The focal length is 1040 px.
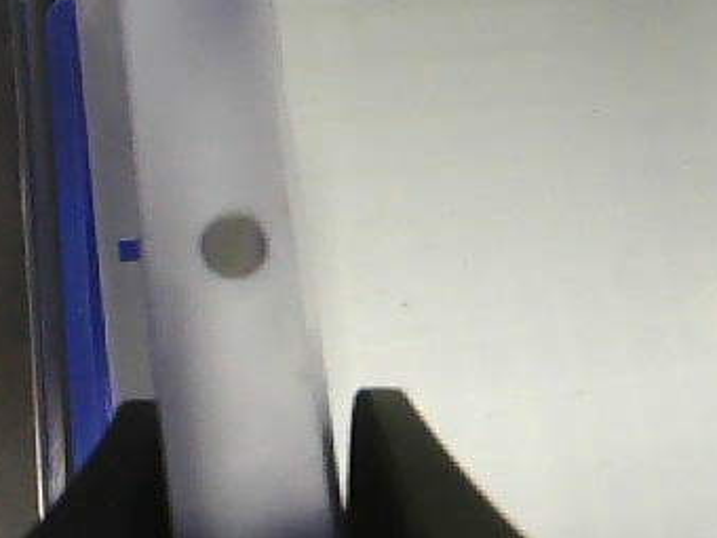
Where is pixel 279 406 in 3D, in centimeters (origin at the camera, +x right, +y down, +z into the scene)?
(-0.7, 1.3, 9.8)

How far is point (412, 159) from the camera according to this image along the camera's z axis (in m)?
0.328

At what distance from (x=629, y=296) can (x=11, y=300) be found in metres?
0.195

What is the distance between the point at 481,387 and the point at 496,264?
0.038 metres

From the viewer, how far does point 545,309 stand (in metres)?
0.332

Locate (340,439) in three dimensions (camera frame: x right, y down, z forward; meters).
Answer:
(-0.005, 0.045, 0.279)

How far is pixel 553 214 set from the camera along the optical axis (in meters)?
0.335

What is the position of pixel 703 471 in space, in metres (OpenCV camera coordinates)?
(0.105, 0.062, 0.339)

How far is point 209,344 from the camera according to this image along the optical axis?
0.319 feet

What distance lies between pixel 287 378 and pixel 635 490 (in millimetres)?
259

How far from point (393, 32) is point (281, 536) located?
25.4 centimetres

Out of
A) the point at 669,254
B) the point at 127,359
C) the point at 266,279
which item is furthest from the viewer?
the point at 669,254

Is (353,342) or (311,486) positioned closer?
(311,486)

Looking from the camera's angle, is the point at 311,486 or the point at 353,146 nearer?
the point at 311,486

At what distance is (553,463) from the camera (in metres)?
0.328

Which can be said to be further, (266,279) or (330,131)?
(330,131)

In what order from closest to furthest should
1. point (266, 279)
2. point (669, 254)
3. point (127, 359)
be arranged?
point (266, 279), point (127, 359), point (669, 254)

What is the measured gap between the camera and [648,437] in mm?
336

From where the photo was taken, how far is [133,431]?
10.5 cm

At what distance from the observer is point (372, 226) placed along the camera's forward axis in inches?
12.75

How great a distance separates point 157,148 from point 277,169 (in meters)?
0.011

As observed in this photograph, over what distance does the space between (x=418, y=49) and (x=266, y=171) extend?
246 millimetres

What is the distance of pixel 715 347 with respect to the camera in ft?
1.129
